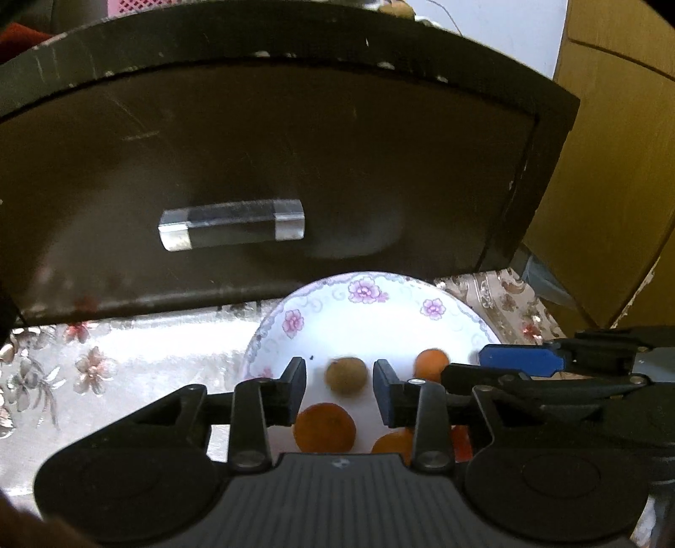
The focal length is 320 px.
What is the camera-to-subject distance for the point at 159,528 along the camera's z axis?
1.43 inches

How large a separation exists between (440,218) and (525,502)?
0.227 m

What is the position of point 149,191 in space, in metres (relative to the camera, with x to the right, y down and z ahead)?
(-0.117, -0.062, 0.159)

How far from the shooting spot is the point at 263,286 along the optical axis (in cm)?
24.1

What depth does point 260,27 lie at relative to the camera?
0.112m

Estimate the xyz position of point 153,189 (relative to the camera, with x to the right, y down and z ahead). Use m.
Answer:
(-0.114, -0.063, 0.160)

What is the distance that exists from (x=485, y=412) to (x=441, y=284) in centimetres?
21.8

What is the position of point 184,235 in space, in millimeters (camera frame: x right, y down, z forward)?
(-94, -34, 171)

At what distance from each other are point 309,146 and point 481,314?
0.694ft

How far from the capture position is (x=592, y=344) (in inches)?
5.37

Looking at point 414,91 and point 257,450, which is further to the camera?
point 414,91

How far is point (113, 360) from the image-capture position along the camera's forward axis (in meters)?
0.191

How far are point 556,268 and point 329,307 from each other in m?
0.704

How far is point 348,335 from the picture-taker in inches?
9.20

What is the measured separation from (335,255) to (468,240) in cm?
12.5

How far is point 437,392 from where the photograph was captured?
0.308 ft

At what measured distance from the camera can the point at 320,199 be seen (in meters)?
0.202

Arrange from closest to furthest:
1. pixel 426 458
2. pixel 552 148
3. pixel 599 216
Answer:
pixel 426 458, pixel 552 148, pixel 599 216

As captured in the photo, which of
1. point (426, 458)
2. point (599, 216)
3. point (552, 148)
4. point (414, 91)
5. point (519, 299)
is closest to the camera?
point (426, 458)

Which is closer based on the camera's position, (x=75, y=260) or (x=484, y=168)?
(x=75, y=260)

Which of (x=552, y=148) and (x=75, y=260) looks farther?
(x=552, y=148)

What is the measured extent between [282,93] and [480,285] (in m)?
0.247

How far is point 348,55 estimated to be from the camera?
0.441 feet
